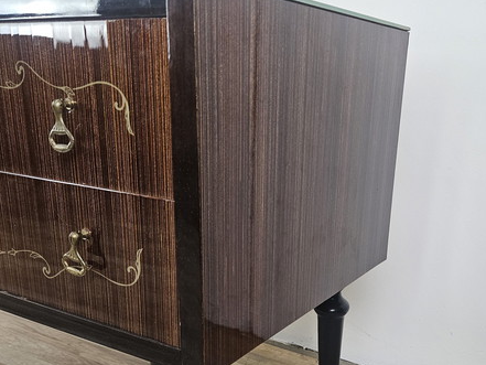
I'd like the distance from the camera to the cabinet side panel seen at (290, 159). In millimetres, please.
1143 millimetres
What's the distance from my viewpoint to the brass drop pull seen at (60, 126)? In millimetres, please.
1063 millimetres
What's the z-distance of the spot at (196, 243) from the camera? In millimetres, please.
1005 millimetres
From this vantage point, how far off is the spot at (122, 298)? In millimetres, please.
1103 millimetres
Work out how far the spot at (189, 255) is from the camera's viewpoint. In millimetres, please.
1015 millimetres
